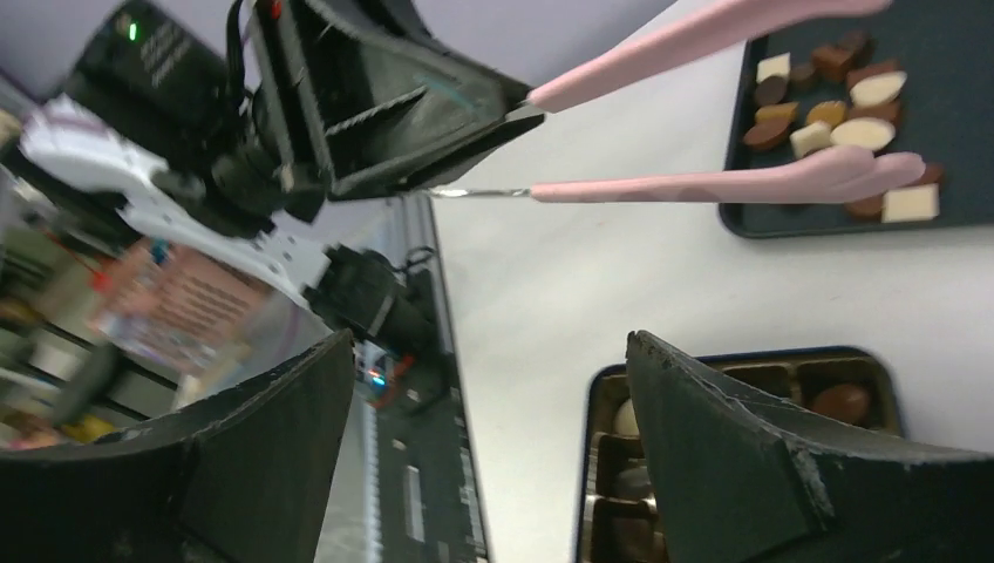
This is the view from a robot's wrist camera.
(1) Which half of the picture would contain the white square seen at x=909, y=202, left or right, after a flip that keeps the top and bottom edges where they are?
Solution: Left.
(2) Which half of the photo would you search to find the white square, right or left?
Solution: Right.
